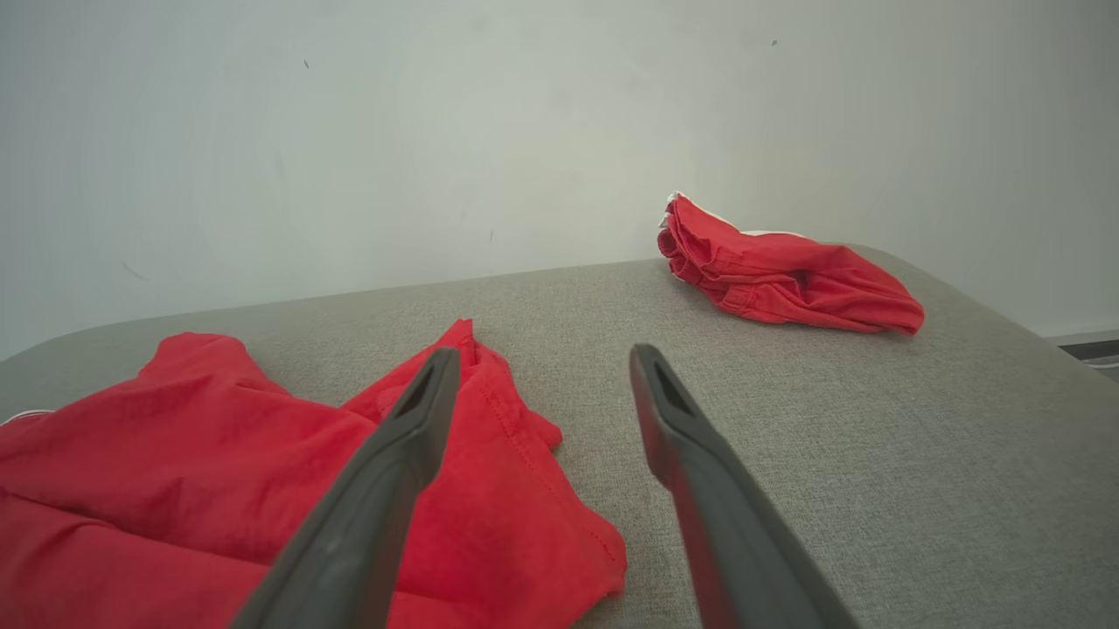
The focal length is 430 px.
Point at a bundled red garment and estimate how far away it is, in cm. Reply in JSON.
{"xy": [779, 278], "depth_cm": 30.0}
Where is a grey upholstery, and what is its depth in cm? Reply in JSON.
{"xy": [927, 444], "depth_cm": 20.7}
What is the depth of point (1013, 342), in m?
0.269
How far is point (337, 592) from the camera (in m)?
0.057
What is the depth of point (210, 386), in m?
0.233
